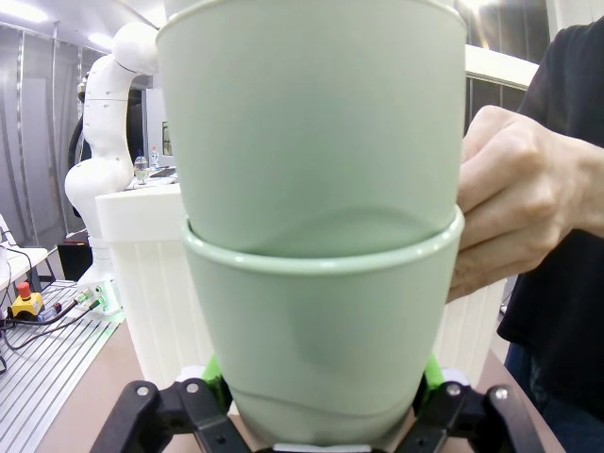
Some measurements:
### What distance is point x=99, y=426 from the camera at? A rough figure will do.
309 millimetres.

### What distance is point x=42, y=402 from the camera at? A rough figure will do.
463 millimetres.

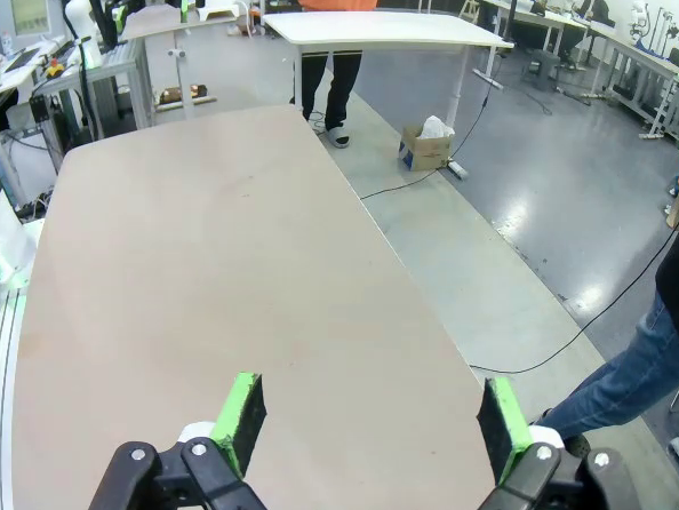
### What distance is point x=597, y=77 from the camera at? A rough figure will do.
4531 millimetres.

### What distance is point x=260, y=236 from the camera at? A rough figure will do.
660 millimetres.

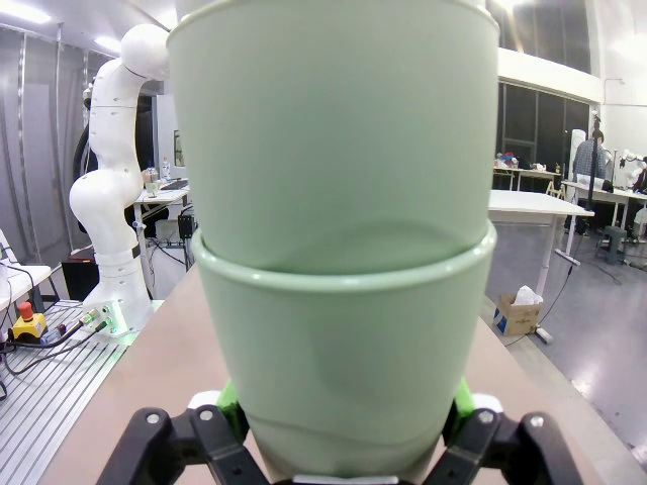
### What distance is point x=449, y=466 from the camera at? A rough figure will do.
76 millimetres.

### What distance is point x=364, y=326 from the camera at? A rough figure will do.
68 millimetres.

